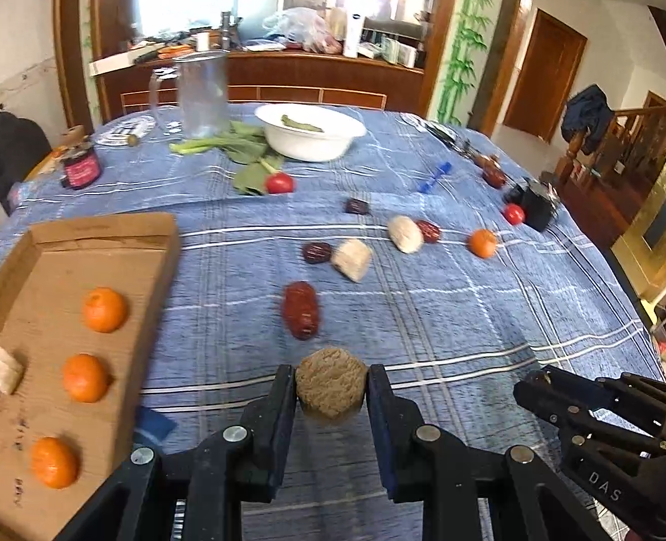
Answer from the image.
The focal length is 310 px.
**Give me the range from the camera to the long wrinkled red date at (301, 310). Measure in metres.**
Depth: 0.218 metres.

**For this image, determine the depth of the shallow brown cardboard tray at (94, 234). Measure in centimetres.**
It's about 24.2 centimetres away.

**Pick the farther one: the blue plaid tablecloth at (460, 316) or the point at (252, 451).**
The farther one is the blue plaid tablecloth at (460, 316).

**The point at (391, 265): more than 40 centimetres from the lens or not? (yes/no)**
no

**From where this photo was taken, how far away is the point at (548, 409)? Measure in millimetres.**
About 132 millimetres from the camera.

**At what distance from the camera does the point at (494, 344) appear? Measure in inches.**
9.3 inches or so.

